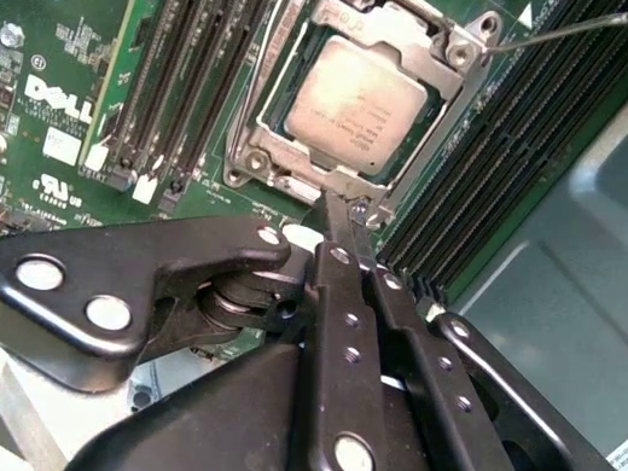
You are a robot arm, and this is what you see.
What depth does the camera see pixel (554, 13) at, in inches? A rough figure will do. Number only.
7
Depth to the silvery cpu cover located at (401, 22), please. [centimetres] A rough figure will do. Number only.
17
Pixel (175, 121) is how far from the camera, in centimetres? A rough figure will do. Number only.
18
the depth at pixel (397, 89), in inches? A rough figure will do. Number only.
7
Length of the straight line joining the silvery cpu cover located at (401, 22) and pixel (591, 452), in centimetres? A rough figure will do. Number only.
14
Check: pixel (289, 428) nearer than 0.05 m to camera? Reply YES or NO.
NO.
